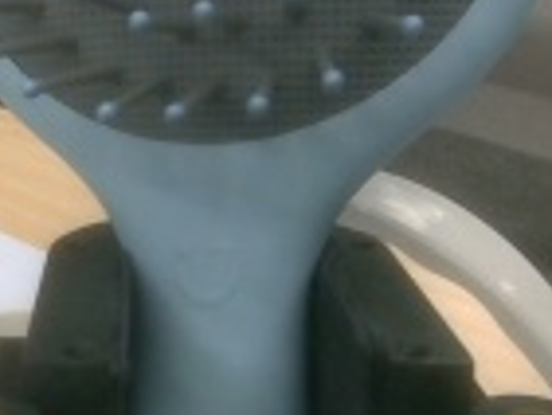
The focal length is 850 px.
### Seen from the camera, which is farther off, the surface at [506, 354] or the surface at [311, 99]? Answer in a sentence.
The surface at [506, 354] is farther.

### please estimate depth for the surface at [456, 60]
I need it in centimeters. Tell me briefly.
Approximately 8.8 centimetres.

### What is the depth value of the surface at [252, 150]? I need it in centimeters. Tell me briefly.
8.9 centimetres.

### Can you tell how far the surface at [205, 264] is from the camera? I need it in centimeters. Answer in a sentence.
It's about 9.0 centimetres away.

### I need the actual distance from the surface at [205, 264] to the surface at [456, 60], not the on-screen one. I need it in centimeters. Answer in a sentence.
It's about 3.2 centimetres.

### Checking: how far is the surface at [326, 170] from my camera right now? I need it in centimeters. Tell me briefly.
Looks like 9.0 centimetres.

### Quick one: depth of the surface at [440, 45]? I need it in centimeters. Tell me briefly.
8.8 centimetres from the camera.

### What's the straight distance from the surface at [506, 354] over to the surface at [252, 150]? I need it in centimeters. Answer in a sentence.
I'd say 27.8 centimetres.

